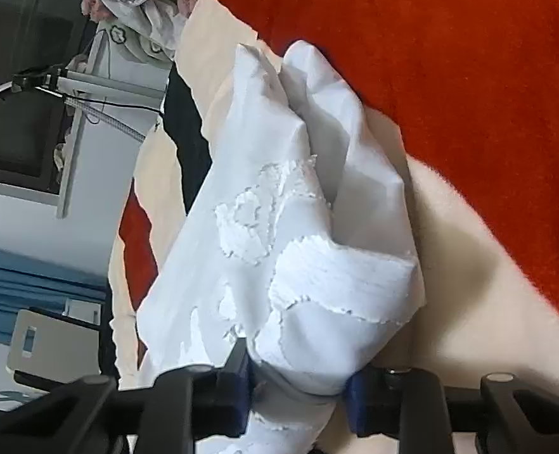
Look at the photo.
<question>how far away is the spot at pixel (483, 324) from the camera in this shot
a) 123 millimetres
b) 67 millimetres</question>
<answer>a</answer>
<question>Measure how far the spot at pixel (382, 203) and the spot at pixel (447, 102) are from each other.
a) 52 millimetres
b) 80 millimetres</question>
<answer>a</answer>
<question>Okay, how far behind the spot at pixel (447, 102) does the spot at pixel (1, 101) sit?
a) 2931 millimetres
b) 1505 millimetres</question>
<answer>b</answer>
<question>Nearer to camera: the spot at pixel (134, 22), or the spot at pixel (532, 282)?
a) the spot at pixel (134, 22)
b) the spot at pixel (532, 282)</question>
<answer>b</answer>
